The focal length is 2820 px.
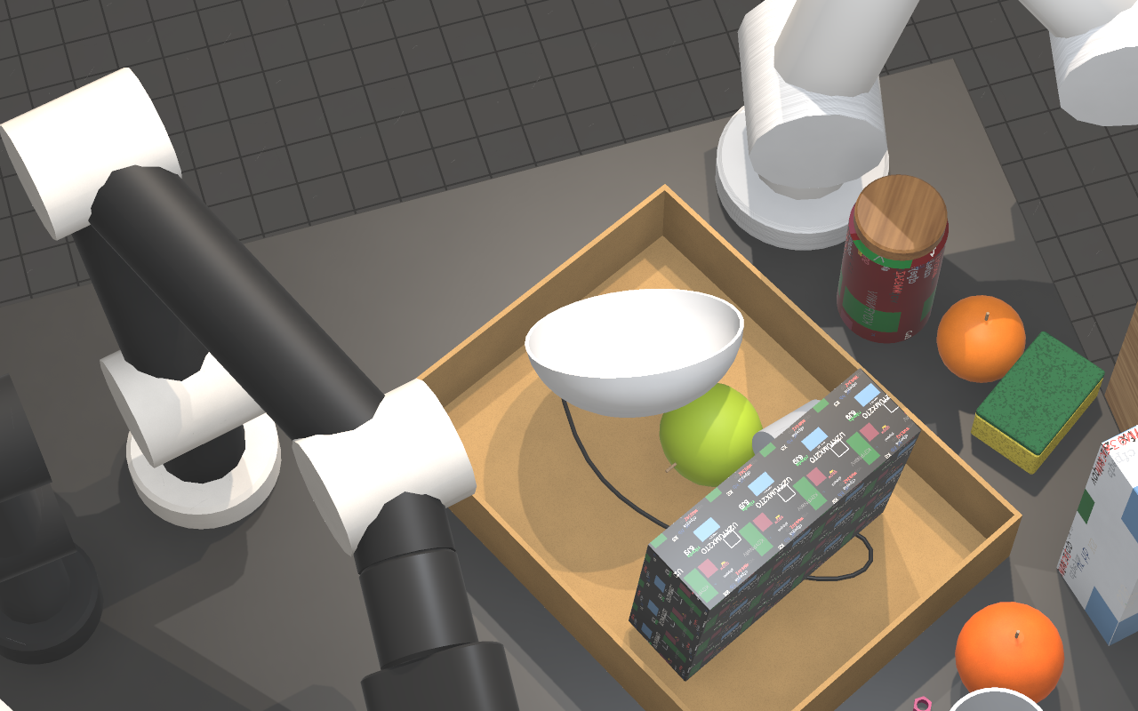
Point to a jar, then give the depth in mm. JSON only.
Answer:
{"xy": [892, 259], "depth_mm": 2188}

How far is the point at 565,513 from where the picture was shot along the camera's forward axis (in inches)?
87.91

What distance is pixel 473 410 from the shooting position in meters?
2.277

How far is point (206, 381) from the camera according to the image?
209.9cm

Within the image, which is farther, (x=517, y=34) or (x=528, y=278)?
(x=517, y=34)

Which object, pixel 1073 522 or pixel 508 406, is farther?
pixel 508 406

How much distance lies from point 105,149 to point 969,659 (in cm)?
74.0

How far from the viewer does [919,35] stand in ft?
11.448

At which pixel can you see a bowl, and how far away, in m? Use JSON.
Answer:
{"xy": [636, 348], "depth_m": 2.254}

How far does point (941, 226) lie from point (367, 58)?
4.666ft

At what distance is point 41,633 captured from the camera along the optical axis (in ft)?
7.061

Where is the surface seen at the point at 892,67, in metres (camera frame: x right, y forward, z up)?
(0.397, 3.467, 0.353)

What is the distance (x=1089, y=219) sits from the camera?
3364 mm

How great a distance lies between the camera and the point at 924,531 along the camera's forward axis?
222.4 centimetres

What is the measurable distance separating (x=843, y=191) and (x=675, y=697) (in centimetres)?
48.6

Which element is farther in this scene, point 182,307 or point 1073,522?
point 1073,522

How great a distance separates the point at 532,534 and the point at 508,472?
0.058 metres

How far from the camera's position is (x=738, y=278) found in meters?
2.285

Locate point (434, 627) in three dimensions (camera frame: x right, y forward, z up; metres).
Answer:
(-0.092, 1.930, -0.186)
